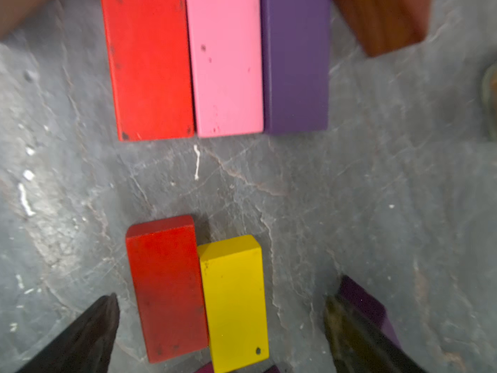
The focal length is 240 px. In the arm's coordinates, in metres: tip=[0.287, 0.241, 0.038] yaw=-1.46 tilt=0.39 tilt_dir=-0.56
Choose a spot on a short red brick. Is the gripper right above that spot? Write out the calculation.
Short red brick: pixel (164, 286)
Spot straight below the gripper: (214, 280)
Gap right in the image ≈ -0.023 m
Gap up in the image ≈ 0.001 m
Image right, in the arm's axes = (cos(yaw), sin(yaw)) = (cos(-1.46), sin(-1.46)) = (0.111, -0.994)
Image up, in the arm's axes = (-sin(yaw), cos(yaw)) = (0.994, 0.111)
Move = gap right × image right + gap up × image up = -0.023 × (0.111, -0.994) + 0.001 × (0.994, 0.111) = (-0.002, 0.023) m
Goal = tip + move = (0.287, 0.241) + (-0.002, 0.023) = (0.285, 0.264) m
Distance to move = √((-0.002)² + 0.023²) = 0.023 m
Lined up (within 0.02 m)? 0.023 ≥ 0.02, so no
